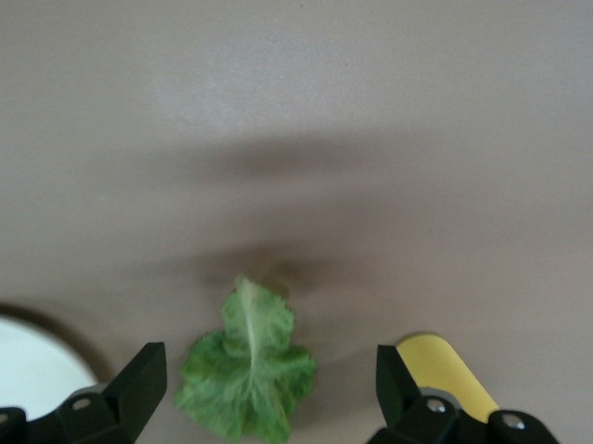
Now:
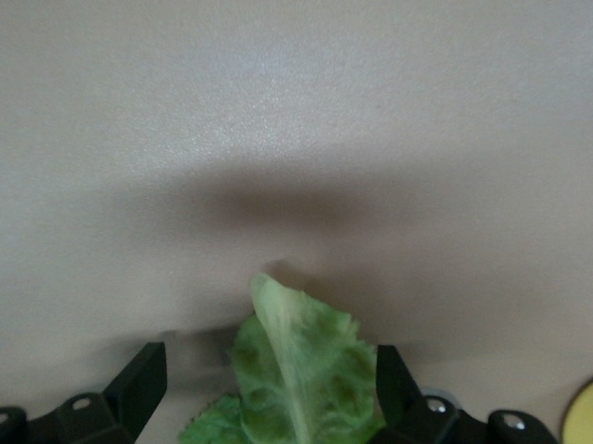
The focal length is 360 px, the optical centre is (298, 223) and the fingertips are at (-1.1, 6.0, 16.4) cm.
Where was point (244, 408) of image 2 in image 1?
[225, 338]
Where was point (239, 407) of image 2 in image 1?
[222, 337]
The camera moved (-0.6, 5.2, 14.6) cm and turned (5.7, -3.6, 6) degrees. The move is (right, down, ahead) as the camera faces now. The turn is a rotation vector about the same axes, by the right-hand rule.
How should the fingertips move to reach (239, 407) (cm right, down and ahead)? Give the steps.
Match in image 1: (222, 337)
Lens distortion: small, but the shift is too small to rely on once the turn is undone
Depth ≈ 16.2 cm
Right of the camera = (x - centre x) · depth / focal length = (239 - 298) · 16.2 / 360 = -2.7 cm
Down from the camera = (y - centre y) · depth / focal length = (407 - 223) · 16.2 / 360 = 8.3 cm
From the fingertips = (right, down, depth) - fingertips = (-2.7, 8.3, 16.2) - (-1.1, 6.0, 16.4) = (-1.6, 2.3, -0.2) cm
Is that point where the fingertips would close? no
